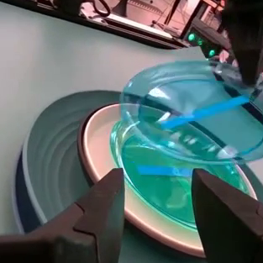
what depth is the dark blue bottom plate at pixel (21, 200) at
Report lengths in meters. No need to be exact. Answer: 0.19m
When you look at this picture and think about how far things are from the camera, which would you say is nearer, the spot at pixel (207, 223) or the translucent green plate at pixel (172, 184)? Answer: The spot at pixel (207, 223)
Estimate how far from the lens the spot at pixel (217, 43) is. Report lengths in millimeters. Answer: 3611mm
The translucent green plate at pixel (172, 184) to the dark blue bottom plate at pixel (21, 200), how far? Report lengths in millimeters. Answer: 130mm
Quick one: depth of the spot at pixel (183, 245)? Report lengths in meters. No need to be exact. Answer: 0.19m
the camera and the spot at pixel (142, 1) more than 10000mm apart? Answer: No
